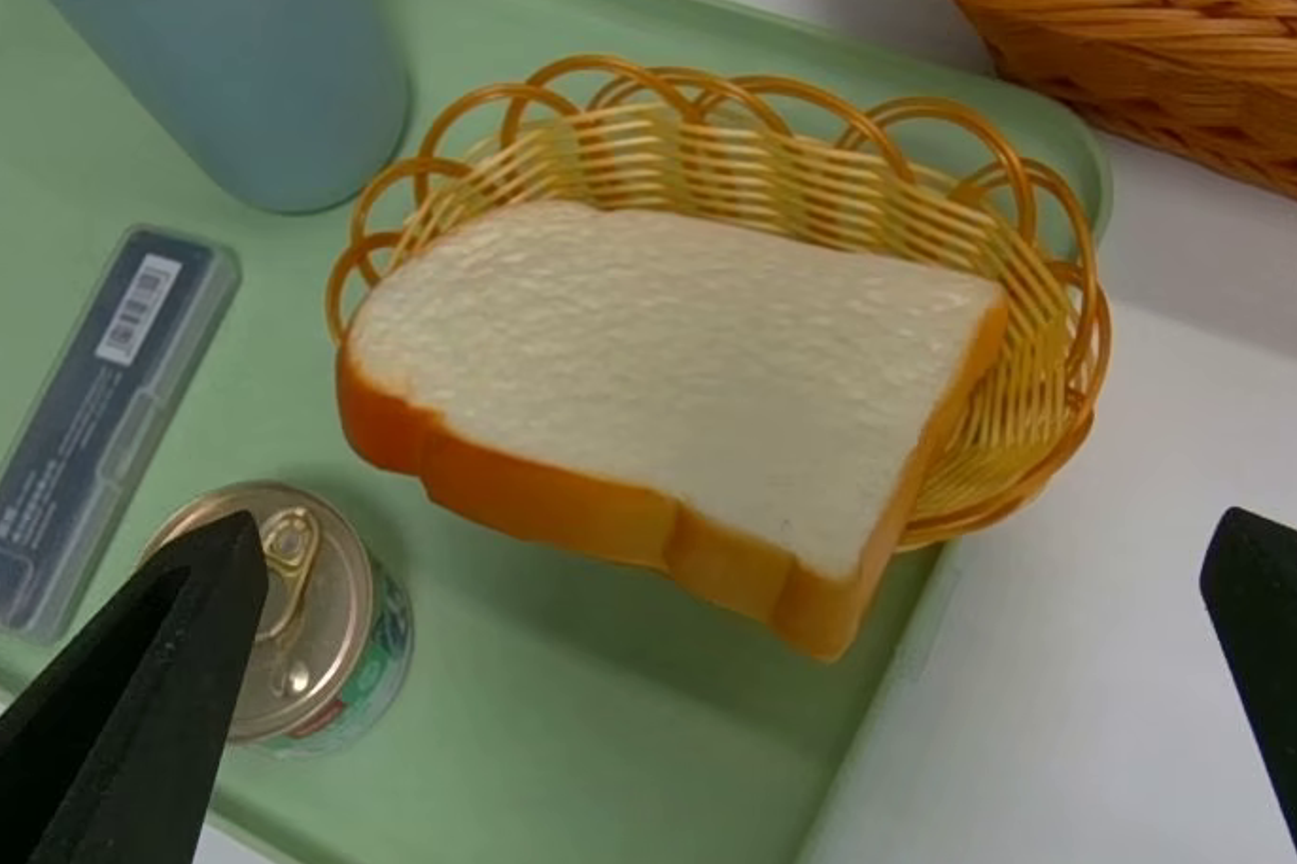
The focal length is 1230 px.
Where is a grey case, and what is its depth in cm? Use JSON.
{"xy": [89, 426], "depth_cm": 34.6}
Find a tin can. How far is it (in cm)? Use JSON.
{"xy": [322, 622], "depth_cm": 29.4}
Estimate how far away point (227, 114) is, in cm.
31.8
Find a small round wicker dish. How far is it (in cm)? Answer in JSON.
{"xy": [1031, 275], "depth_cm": 27.9}
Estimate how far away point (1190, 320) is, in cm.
31.4
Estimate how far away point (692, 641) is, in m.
0.312
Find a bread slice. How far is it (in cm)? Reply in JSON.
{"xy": [672, 369], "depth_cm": 25.8}
